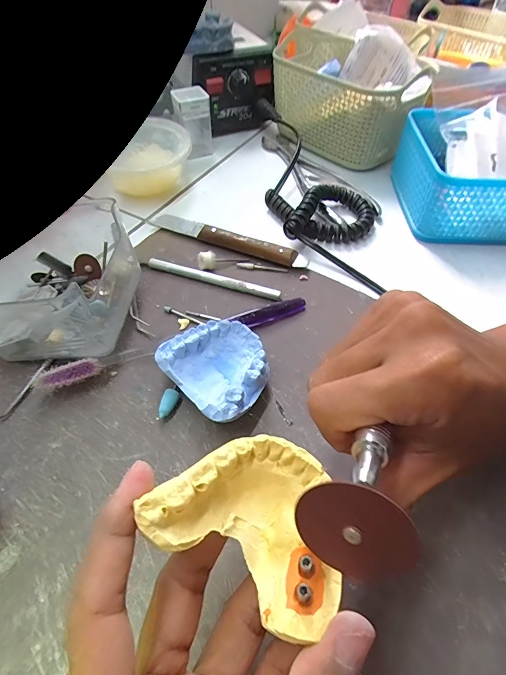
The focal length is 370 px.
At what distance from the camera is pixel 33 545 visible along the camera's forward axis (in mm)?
187

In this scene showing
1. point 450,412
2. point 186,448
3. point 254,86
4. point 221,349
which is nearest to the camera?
point 450,412

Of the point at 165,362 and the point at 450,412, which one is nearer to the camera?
the point at 450,412

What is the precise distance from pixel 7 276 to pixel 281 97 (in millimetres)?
346

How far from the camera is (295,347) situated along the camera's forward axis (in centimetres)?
26.4

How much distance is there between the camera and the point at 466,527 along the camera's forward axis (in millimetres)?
195

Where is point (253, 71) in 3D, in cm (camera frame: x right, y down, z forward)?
(0.1, -30.0, 41.1)

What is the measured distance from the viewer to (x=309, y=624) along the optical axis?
11.2 cm

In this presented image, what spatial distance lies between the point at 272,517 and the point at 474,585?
0.122 meters

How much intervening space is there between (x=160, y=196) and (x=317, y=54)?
0.921ft

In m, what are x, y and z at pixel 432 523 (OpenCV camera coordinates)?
(0.096, 0.100, 0.195)

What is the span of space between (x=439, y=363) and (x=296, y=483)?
6.7 centimetres

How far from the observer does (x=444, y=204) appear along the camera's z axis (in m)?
0.308

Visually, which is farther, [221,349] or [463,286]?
[463,286]

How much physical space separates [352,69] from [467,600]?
1.700ft

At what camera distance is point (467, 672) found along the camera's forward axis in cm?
16.0

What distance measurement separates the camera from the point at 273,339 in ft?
0.882

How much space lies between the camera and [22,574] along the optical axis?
17.9 cm

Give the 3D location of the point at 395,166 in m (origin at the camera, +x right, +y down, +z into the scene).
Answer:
(0.149, -0.178, 0.381)

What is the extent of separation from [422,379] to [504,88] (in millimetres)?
386

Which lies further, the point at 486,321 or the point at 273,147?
the point at 273,147

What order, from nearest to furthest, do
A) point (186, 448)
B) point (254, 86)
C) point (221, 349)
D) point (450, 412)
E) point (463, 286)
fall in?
point (450, 412) < point (186, 448) < point (221, 349) < point (463, 286) < point (254, 86)

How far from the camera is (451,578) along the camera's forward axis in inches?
7.11
